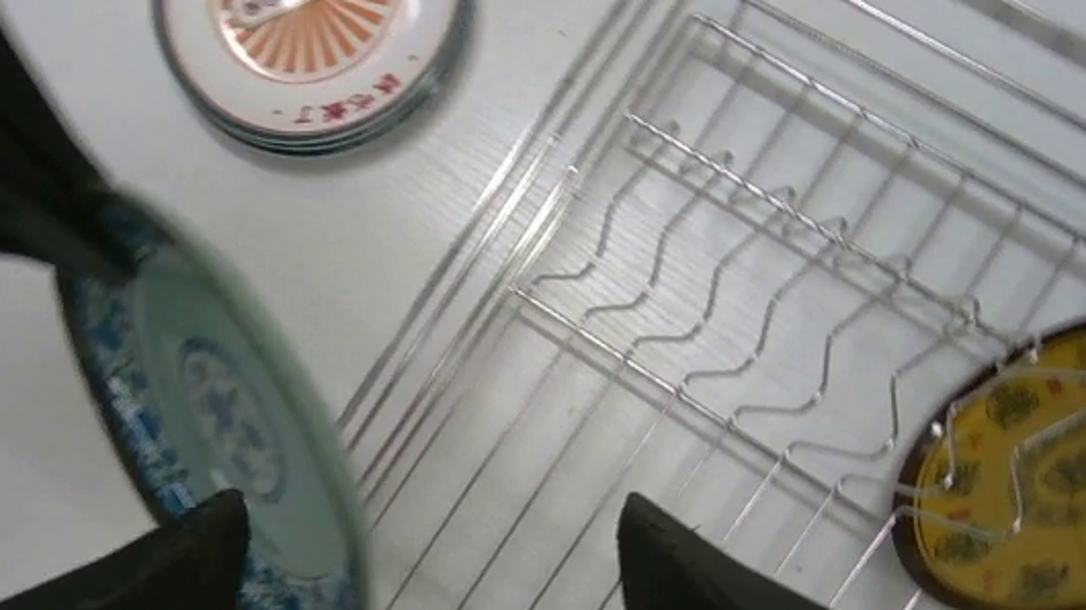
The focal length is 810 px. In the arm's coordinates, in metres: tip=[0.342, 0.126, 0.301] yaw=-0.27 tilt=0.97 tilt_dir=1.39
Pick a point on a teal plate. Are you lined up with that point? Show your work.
Teal plate: pixel (207, 404)
Spot straight below the gripper: (523, 492)
Error right in the image ≈ -0.091 m
Error up in the image ≈ 0.030 m
Image right, in the arm's axes = (cos(yaw), sin(yaw)) = (cos(-0.27), sin(-0.27)) = (0.964, -0.267)
Image up, in the arm's axes = (-sin(yaw), cos(yaw)) = (0.267, 0.964)
Move = error right · image right + error up · image up = -0.091 · (0.964, -0.267) + 0.030 · (0.267, 0.964) = (-0.080, 0.053) m
New position = tip + move = (0.342, 0.126) + (-0.080, 0.053) = (0.262, 0.179) m
Distance to move = √((-0.080)² + 0.053²) = 0.096 m
Lined up (within 0.02 m)? 0.096 ≥ 0.02, so no
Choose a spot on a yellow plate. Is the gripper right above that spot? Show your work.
Yellow plate: pixel (1009, 527)
Spot straight below the gripper: (523, 492)
Error right in the image ≈ 0.213 m
Error up in the image ≈ -0.013 m
Image right, in the arm's axes = (cos(yaw), sin(yaw)) = (cos(-0.27), sin(-0.27)) = (0.964, -0.267)
Image up, in the arm's axes = (-sin(yaw), cos(yaw)) = (0.267, 0.964)
Move = error right · image right + error up · image up = 0.213 · (0.964, -0.267) + (-0.013) · (0.267, 0.964) = (0.202, -0.069) m
New position = tip + move = (0.342, 0.126) + (0.202, -0.069) = (0.544, 0.057) m
Distance to move = √(0.202² + (-0.069)²) = 0.213 m
Lined up (within 0.02 m)? 0.213 ≥ 0.02, so no
